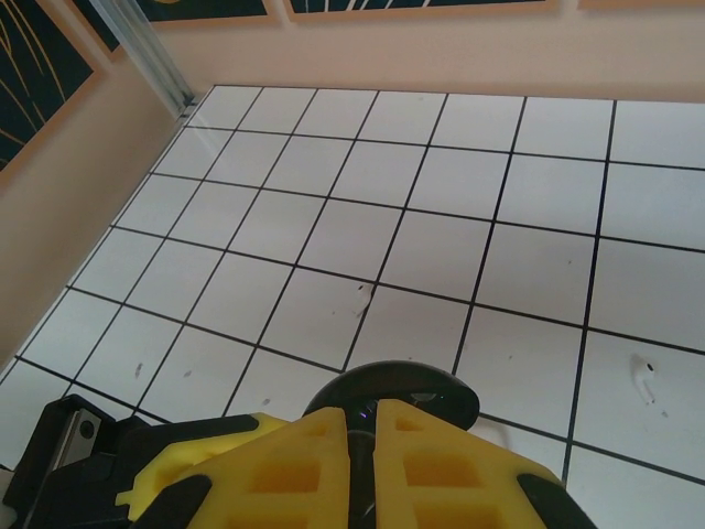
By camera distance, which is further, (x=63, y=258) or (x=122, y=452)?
(x=63, y=258)

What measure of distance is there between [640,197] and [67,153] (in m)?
0.729

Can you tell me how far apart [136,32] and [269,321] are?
526 mm

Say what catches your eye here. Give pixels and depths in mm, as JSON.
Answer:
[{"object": "white earbud", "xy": [643, 379], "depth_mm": 350}]

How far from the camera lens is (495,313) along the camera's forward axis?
41.0cm

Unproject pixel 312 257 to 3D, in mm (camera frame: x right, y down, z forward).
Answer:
(-45, -13, 497)

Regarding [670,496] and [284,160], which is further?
[284,160]

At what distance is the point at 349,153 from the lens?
1.865 ft

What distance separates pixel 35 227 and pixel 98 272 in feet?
0.396

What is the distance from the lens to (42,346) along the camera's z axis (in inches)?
20.70

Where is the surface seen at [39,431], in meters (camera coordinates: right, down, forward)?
(-0.100, 0.052, 0.138)

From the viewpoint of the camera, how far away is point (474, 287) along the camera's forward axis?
429 mm

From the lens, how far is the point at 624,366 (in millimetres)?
359

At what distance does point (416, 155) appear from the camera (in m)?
0.538

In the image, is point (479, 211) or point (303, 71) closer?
point (479, 211)

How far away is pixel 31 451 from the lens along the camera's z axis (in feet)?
0.437

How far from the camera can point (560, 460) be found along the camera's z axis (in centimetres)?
33.6

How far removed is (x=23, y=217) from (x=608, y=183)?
2.361 ft
